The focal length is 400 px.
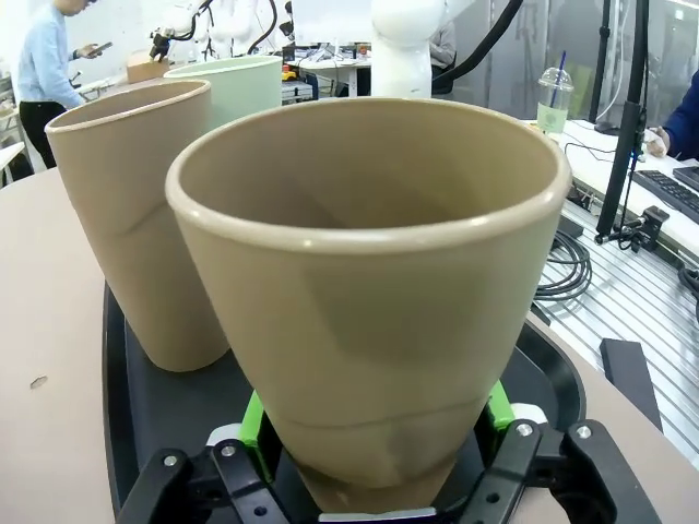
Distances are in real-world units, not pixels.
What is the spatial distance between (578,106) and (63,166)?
3.066m

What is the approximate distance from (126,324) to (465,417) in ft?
0.835

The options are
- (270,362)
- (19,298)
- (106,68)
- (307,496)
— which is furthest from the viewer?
(106,68)

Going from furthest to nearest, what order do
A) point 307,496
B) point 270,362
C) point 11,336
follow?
point 11,336 → point 307,496 → point 270,362

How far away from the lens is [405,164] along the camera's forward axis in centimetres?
11.0

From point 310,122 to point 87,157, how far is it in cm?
9.8

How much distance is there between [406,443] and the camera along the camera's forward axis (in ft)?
0.277

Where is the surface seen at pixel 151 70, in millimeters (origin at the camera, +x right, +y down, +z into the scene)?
(-1062, -1061, 1777)

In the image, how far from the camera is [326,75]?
6.847 feet

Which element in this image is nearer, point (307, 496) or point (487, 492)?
point (487, 492)

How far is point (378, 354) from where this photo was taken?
2.45 inches

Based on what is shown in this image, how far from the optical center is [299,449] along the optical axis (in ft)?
0.316

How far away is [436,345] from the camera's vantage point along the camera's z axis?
0.062m

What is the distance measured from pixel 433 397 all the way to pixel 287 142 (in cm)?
7.4

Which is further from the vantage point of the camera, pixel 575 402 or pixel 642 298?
pixel 642 298

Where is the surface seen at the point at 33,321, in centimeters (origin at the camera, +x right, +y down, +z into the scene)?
(-26.7, 4.7, 25.8)

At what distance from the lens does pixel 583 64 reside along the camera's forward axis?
7.188ft

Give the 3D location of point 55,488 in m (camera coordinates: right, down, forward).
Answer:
(-0.163, 0.124, 0.150)

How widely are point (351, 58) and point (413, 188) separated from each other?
225.0cm

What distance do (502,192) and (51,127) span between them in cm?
19.1

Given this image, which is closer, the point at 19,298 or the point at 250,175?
the point at 250,175

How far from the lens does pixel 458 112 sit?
96 millimetres

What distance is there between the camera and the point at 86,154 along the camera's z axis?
0.130m
